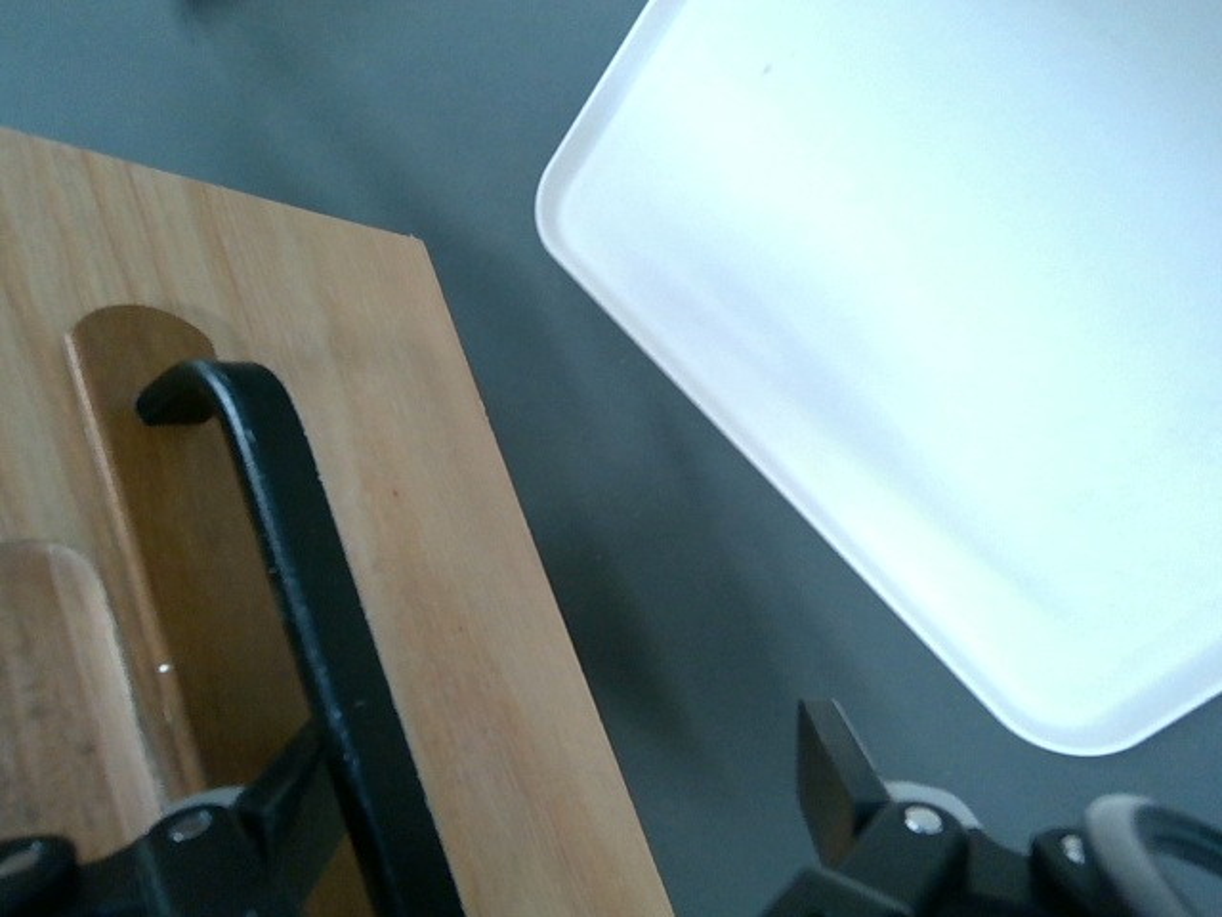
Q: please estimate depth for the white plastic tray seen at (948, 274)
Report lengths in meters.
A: 0.307
